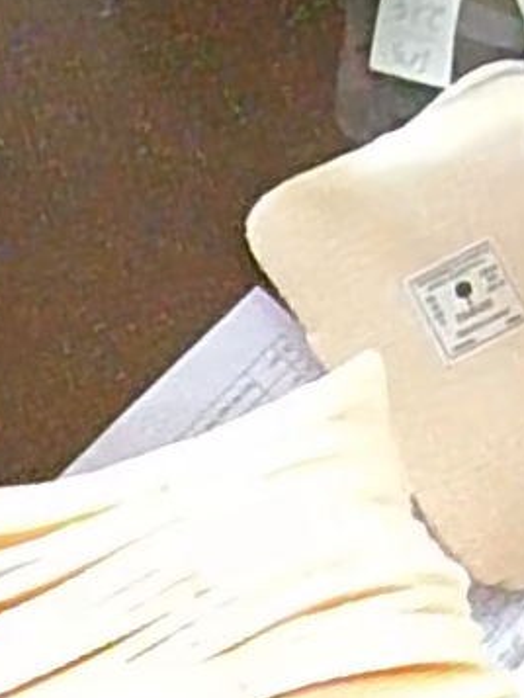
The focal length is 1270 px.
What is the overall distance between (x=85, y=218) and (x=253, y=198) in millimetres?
54

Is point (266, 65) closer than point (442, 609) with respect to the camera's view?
No

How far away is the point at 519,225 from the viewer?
38.1 cm

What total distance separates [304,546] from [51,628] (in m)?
0.053

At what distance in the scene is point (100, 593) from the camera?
0.250 metres

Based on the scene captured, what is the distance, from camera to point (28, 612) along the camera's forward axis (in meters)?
0.252

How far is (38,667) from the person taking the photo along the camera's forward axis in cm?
24.9

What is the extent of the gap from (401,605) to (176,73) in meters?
0.226

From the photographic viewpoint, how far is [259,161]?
40.6 cm

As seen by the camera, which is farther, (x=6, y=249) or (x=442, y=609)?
(x=6, y=249)

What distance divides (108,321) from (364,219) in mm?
85

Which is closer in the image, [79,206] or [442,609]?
[442,609]

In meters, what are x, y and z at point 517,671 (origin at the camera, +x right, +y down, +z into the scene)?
(0.073, 0.093, 0.370)

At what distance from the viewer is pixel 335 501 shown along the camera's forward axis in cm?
24.8

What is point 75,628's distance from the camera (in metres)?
0.250

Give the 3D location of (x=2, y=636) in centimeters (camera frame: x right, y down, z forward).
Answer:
(-5.2, 5.8, 25.2)

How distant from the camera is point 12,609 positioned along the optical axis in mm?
253

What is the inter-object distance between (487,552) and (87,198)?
6.48 inches

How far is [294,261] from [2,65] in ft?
0.378

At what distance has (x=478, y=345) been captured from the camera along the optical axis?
14.97 inches

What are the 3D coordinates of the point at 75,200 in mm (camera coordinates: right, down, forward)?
(-60, -47, 403)
